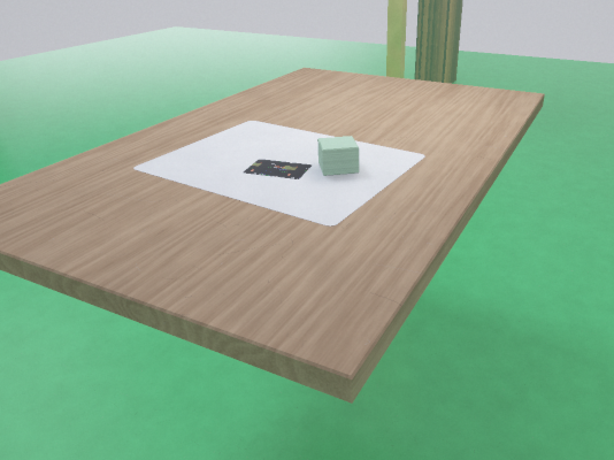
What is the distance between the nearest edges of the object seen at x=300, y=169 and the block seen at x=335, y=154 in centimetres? Roughly 1.1 cm.
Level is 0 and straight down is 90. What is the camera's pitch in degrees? Roughly 29°.
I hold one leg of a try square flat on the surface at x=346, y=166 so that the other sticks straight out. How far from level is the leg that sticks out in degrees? Roughly 0°.
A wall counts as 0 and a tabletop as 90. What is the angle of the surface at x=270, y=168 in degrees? Roughly 90°.
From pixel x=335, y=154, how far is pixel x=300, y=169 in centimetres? Roughly 6.2 cm.
